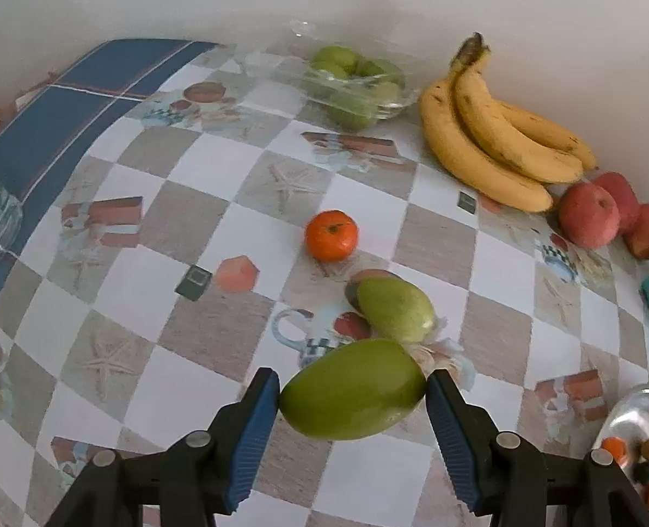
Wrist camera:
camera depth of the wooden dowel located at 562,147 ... no wooden dowel visible
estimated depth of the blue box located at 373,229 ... can't see any blue box
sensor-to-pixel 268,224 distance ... 10 in
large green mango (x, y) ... 351,396
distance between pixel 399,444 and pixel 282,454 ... 3 in
